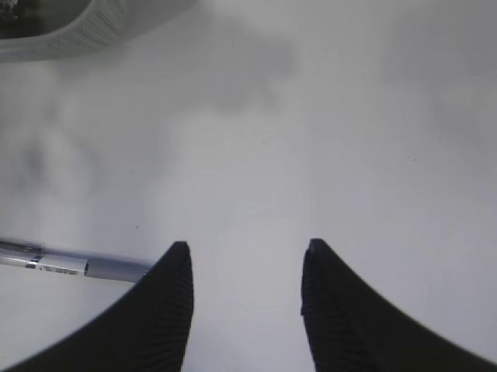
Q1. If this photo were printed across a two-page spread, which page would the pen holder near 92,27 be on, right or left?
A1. Left

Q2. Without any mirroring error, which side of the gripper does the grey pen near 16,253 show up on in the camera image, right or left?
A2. Left

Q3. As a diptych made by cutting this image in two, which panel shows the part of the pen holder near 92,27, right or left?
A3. Left

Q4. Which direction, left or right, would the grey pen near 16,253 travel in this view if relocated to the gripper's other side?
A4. Right

